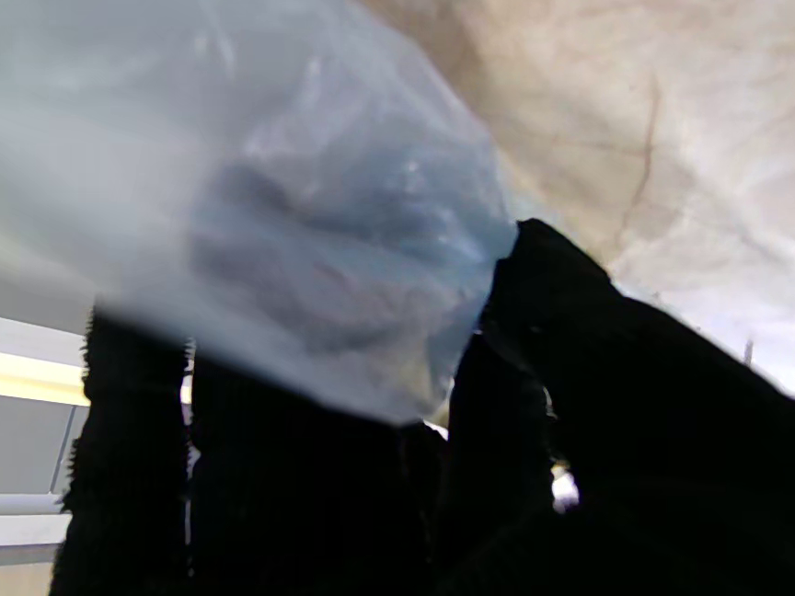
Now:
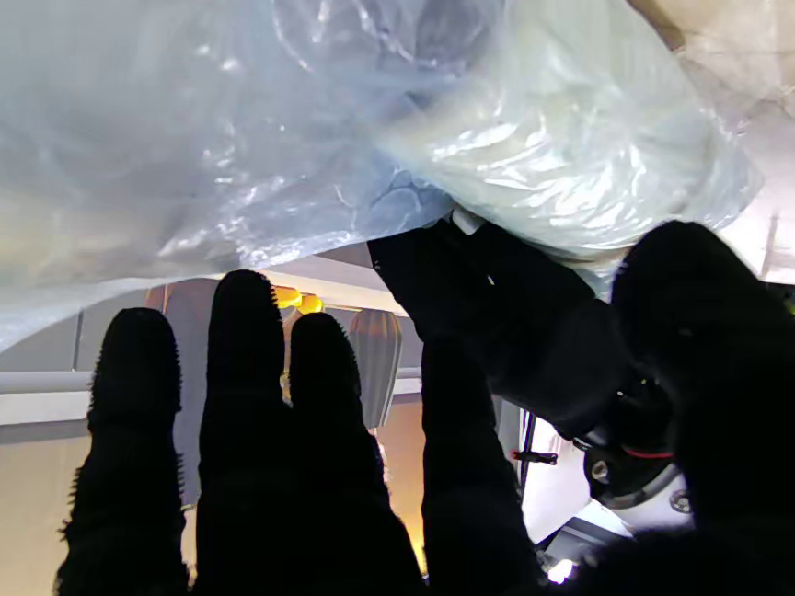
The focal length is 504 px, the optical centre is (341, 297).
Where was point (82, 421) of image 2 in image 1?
[48, 545]
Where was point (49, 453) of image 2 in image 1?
[14, 578]
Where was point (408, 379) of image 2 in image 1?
hidden
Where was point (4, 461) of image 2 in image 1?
out of view
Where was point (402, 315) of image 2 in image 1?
hidden
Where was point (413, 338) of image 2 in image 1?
hidden
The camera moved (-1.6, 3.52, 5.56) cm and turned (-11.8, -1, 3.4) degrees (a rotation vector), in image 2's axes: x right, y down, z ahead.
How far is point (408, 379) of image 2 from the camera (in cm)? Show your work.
In image 1: hidden, so can't triangulate
Depth by eye ≈ 93.8 cm
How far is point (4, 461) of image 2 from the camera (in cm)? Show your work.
In image 1: out of view, so can't triangulate
Depth by eye ≈ 42.8 cm
